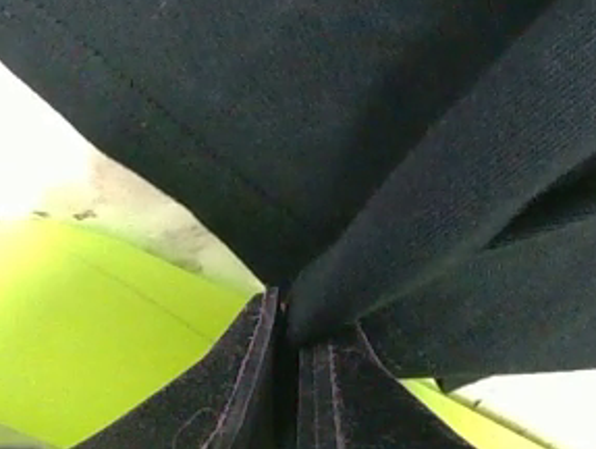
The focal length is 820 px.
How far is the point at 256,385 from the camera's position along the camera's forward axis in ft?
0.332

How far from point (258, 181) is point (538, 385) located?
3.56 inches

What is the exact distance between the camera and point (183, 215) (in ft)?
0.646

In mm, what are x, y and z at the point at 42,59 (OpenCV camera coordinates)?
(-55, -36, 177)

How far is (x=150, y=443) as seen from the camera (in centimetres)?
8.1

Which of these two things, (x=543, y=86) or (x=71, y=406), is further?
(x=71, y=406)

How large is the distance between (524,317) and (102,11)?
0.111 meters

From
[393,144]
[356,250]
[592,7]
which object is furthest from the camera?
[393,144]

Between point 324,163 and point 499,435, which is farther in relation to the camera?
point 499,435

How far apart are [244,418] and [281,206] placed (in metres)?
0.102

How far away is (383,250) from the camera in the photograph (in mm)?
144

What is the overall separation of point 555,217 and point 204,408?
8.9 centimetres

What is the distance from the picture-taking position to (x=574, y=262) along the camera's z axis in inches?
6.67

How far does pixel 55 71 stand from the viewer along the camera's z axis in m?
0.179

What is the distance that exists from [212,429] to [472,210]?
69 millimetres

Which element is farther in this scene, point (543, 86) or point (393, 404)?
point (543, 86)

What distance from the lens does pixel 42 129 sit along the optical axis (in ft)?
0.625

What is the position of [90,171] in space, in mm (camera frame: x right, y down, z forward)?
(-49, -13, 195)

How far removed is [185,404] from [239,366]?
0.013m

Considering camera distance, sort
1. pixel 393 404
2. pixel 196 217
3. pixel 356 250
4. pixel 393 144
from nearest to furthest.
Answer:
pixel 393 404 < pixel 356 250 < pixel 393 144 < pixel 196 217

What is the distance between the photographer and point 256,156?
0.593 ft

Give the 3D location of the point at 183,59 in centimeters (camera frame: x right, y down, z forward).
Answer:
(-2.4, -3.4, 16.9)

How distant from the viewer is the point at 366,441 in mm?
81
